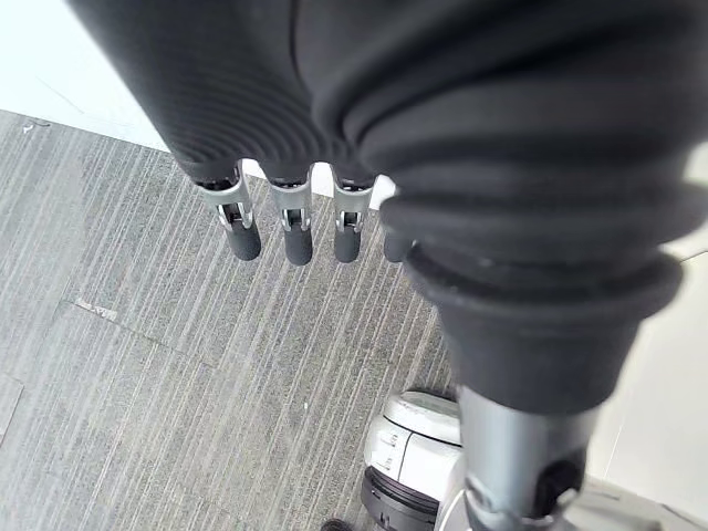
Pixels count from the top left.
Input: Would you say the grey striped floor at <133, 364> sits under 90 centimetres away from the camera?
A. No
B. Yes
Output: B
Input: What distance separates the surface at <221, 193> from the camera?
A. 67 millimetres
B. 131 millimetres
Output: B
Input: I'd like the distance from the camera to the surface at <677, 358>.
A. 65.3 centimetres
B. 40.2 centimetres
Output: B
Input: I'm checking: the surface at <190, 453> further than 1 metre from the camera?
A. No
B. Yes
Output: A
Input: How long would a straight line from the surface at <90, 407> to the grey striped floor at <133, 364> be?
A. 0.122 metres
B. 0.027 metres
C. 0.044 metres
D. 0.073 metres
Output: A
